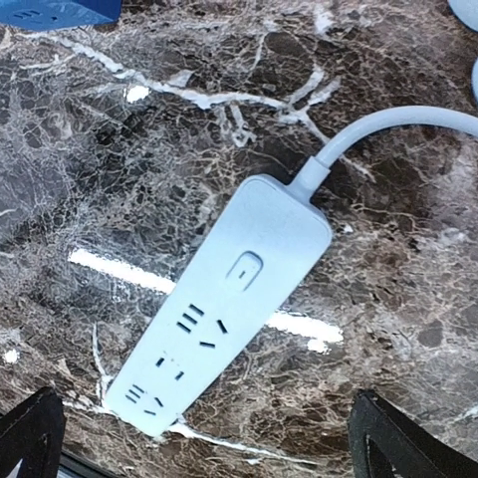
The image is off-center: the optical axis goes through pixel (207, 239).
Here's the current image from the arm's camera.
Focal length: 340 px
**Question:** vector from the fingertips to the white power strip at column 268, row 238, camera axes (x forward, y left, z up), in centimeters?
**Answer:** (4.5, -2.5, 5.2)

